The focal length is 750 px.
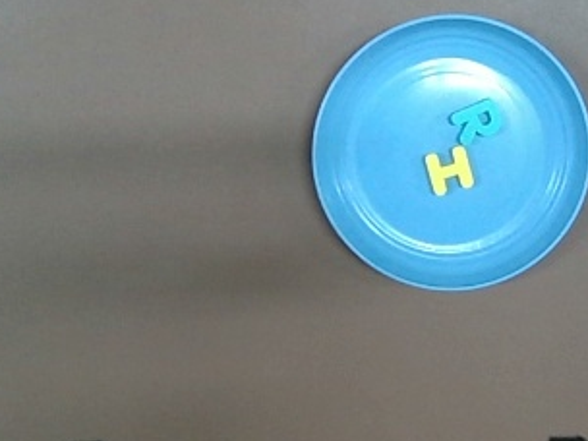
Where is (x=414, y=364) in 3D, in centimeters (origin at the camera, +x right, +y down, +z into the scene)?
(9.5, 11.2, 58.2)

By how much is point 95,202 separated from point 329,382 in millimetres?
227

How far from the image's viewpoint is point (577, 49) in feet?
1.675

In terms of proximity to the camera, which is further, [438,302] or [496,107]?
[438,302]

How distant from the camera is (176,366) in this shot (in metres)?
0.611

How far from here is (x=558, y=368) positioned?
0.566 m

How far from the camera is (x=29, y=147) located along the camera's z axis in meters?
0.587

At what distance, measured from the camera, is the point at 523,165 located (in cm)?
52.7

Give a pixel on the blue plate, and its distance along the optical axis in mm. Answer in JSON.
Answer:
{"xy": [378, 225], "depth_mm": 550}

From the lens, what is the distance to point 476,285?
53.6cm

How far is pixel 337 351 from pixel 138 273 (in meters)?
0.165

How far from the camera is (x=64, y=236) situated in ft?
1.965

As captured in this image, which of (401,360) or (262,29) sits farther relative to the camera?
(401,360)

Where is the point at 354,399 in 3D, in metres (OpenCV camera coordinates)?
(0.049, 0.140, 0.596)

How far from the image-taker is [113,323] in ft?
2.002

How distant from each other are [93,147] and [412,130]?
0.786ft

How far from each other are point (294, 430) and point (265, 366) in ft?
0.190
